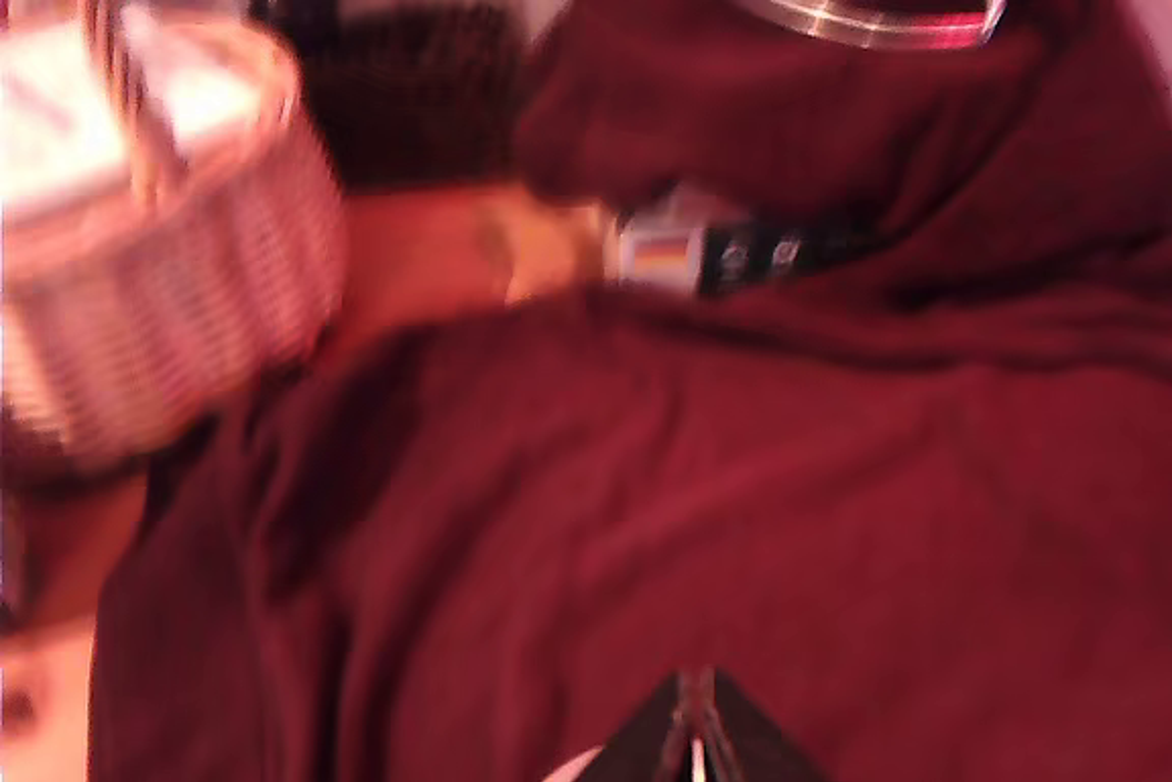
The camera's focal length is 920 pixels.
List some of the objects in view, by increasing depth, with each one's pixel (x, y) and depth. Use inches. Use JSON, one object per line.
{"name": "wicker basket", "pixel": [129, 312], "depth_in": 13.2}
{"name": "wicker basket", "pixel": [428, 94], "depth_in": 19.8}

